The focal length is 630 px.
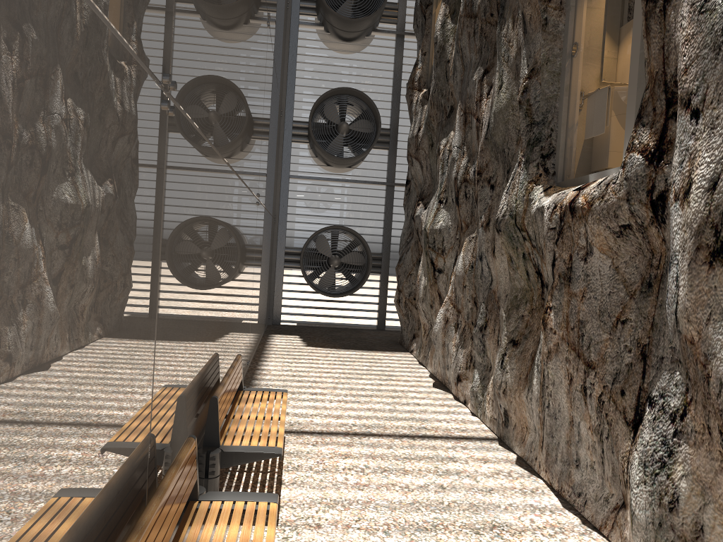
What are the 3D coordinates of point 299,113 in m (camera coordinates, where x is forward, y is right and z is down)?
(15.16, -1.50, -3.82)

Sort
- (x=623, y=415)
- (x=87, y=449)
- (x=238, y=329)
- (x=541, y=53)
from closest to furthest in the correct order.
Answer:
(x=87, y=449)
(x=623, y=415)
(x=541, y=53)
(x=238, y=329)

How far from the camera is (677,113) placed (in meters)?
3.80

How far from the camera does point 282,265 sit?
15.1 metres

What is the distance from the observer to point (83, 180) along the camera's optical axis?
184 centimetres

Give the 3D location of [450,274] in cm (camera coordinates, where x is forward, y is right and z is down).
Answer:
(929, 133, 6)

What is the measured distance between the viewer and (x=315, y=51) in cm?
1514

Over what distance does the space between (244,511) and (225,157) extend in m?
2.80

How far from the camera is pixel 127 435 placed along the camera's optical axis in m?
2.52

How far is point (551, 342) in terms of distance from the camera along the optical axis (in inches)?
201

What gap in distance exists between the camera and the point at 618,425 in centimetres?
422

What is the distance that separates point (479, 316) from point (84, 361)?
6.11 metres

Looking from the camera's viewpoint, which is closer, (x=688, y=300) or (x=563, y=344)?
(x=688, y=300)

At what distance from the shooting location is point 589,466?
473 cm

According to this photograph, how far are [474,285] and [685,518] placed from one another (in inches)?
191

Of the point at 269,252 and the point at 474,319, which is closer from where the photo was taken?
the point at 474,319

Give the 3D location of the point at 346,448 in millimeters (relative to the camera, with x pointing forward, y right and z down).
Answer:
(5940, -144, 1685)

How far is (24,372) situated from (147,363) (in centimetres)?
130

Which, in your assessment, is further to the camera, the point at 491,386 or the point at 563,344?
the point at 491,386

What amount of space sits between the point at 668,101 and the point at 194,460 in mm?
3593

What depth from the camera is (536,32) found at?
6030mm

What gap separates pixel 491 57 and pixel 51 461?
7.54 meters

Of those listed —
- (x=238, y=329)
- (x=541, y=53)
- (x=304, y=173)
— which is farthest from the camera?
(x=304, y=173)
